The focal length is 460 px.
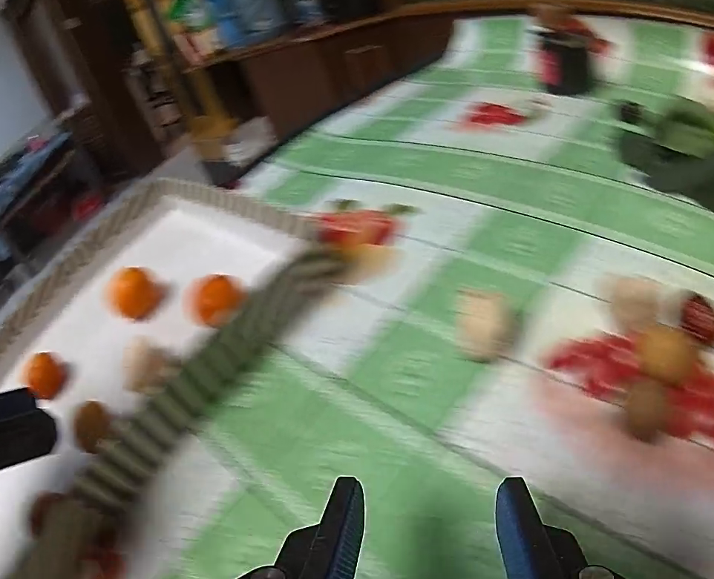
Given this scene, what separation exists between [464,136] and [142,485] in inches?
12.94

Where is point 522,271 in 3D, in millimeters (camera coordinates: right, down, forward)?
(82, -11, 218)

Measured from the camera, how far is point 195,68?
1.74m

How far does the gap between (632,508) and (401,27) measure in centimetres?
144.6

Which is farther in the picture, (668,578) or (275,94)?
(275,94)

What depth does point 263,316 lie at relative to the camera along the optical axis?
22.3 cm

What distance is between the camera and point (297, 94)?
4.959 feet

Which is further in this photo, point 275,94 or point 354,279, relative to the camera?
point 275,94

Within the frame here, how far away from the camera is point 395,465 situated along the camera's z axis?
0.16 m

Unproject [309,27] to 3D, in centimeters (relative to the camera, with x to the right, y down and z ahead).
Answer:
(-19.1, -90.7, 138.8)

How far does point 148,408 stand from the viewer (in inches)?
7.27

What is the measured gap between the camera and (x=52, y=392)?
0.846 ft

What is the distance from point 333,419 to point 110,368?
168 millimetres

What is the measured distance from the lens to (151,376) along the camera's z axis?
9.06 inches

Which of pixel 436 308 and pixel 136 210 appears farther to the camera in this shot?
pixel 136 210

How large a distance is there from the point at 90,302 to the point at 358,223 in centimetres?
22.6

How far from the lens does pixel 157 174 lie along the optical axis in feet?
10.94

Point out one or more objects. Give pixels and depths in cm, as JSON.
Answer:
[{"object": "tablecloth", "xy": [493, 206], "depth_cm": 26.6}, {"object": "brown fruit", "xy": [93, 425], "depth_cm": 20.6}]
